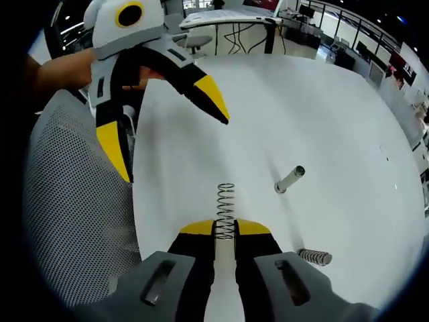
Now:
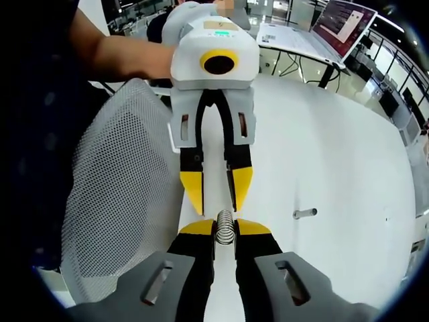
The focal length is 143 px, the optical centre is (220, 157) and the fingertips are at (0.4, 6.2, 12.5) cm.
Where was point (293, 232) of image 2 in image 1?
[283, 208]
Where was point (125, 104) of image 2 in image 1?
[52, 117]
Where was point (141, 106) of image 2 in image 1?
[67, 116]
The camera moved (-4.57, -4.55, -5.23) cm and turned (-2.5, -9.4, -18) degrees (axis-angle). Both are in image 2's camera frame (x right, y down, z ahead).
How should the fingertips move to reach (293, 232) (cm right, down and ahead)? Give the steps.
Same point in image 1: (283, 208)
Lens distortion: too large to triangulate
Estimated depth ≈ 20.1 cm
Right of the camera ≈ 12.9 cm
Down from the camera ≈ 13.1 cm
From the fingertips = (right, down, depth) - fingertips = (12.9, 13.1, 20.1) - (0.4, 6.2, 12.5) = (12.5, 6.9, 7.6) cm
Between the fingers? no
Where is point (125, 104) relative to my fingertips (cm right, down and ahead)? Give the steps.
Same point in image 1: (52, 117)
Lens distortion: too large to triangulate
Estimated depth ≈ 15.3 cm
Right of the camera ≈ -13.0 cm
Down from the camera ≈ -7.3 cm
From the fingertips = (right, down, depth) - fingertips = (-13.0, -7.3, 15.3) - (0.4, 6.2, 12.5) = (-13.4, -13.5, 2.8) cm
Between the fingers? no
